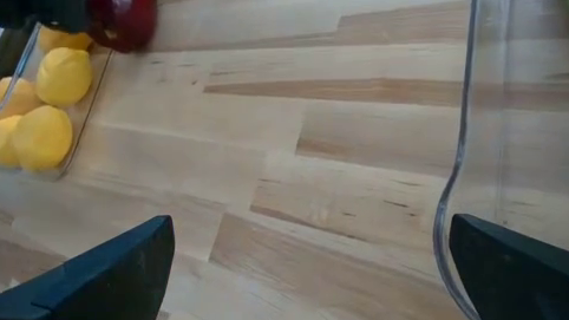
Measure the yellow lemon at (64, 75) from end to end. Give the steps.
Real size ≈ 6.4 cm
Endpoints: (58, 105), (70, 48)
Apparent size = √((70 - 58)² + (105 - 48)²) = 58 px
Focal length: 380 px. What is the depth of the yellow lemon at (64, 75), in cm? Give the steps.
Distance from the camera = focal length × real size / apparent size = 380 × 6.4 / 58 = 41.9 cm
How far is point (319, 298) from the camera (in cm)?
23.1
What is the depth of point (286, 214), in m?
0.262
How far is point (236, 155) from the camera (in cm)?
30.1
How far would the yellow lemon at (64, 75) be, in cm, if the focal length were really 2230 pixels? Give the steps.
Distance from the camera = focal length × real size / apparent size = 2230 × 6.4 / 58 = 246.1 cm
